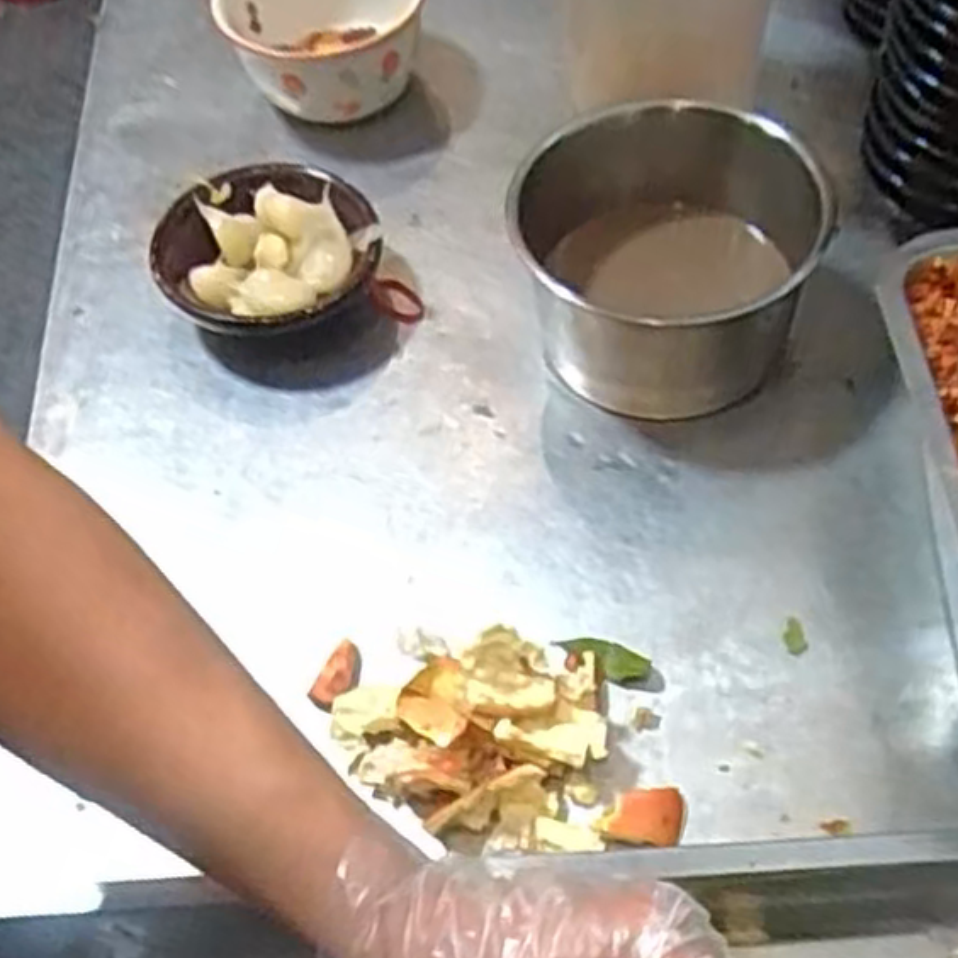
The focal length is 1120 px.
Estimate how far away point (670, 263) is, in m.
0.550
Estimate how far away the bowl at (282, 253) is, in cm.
61.9
